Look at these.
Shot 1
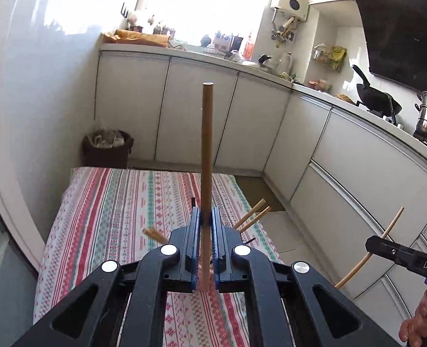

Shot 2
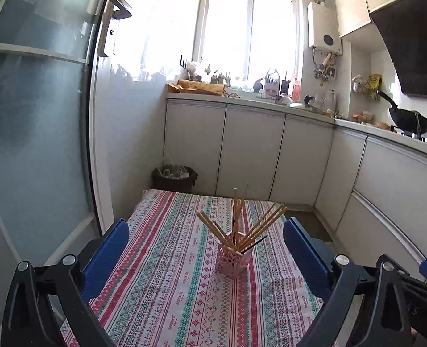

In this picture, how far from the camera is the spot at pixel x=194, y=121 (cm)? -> 120.4 centimetres.
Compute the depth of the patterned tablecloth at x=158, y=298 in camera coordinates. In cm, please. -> 35.1 centimetres.
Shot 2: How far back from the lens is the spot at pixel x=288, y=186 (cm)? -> 131.9 centimetres.
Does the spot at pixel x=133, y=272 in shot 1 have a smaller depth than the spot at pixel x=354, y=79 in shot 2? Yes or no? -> Yes.
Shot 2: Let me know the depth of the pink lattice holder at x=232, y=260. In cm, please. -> 42.7 centimetres.
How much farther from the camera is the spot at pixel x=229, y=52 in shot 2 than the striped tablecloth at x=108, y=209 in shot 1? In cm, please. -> 115.4 centimetres.
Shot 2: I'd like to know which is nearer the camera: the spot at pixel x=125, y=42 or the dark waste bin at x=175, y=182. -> The spot at pixel x=125, y=42.
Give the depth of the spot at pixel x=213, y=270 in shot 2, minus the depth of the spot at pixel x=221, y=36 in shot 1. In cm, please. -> -79.8 centimetres.
